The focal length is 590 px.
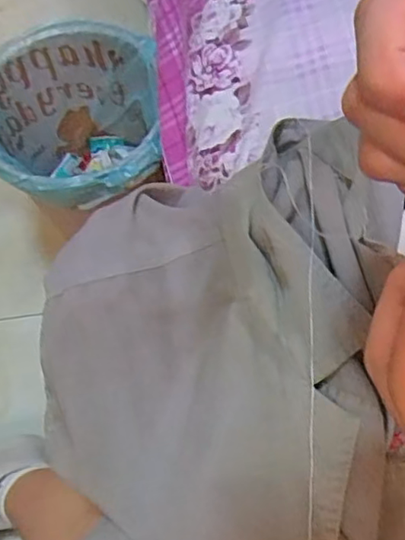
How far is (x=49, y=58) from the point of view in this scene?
0.851m

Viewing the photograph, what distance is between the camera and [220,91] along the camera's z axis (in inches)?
23.00

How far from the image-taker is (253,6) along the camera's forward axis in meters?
0.610

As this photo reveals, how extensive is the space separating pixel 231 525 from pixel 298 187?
0.204 meters

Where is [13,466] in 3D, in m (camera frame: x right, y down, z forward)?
(-0.222, 0.235, 0.707)

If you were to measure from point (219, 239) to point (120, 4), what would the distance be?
1.160 meters

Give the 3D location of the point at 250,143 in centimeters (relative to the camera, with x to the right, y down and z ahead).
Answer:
(4.6, -11.4, 53.9)

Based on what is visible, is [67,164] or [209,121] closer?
[209,121]

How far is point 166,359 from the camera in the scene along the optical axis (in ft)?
1.164

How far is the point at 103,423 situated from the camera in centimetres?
36.2

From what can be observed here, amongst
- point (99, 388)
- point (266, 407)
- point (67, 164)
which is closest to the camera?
point (266, 407)

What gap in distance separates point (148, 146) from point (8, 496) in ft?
1.447

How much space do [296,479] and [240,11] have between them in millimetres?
485

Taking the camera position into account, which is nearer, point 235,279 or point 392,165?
point 392,165

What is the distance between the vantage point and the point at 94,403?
36.4 cm

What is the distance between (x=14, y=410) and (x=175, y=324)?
650 mm

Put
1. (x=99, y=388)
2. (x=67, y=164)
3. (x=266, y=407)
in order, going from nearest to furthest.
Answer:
(x=266, y=407) → (x=99, y=388) → (x=67, y=164)

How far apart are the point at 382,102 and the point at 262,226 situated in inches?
7.19

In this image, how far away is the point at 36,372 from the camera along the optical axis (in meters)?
0.935

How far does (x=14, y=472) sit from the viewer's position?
695mm

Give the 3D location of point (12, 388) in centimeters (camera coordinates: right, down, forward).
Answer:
(-28.9, 18.5, 92.6)

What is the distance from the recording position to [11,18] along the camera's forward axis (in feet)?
4.054

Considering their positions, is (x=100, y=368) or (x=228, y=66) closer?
(x=100, y=368)
